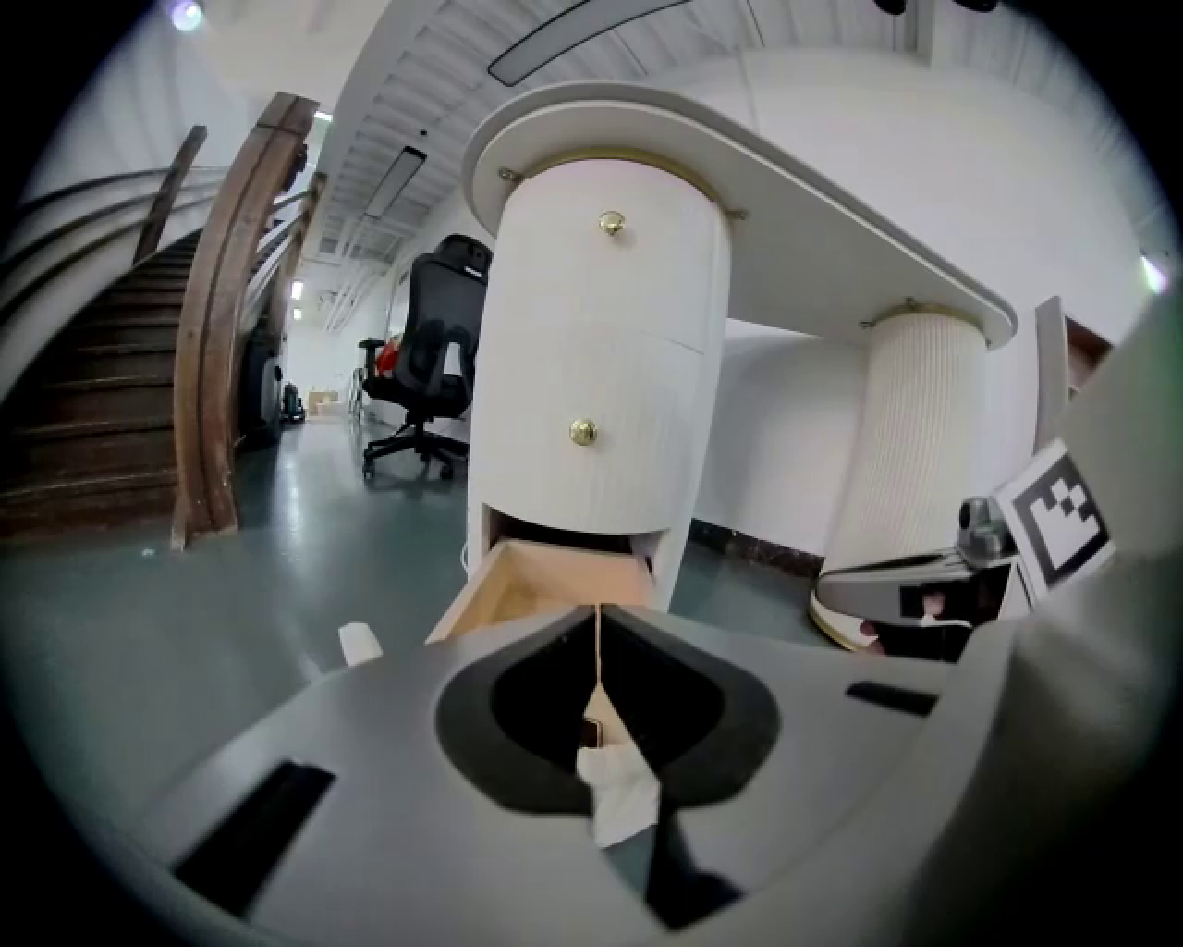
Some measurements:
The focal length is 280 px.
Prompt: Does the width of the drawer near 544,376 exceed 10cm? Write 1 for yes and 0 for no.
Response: 1

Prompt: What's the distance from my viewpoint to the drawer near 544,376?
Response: 0.28m.

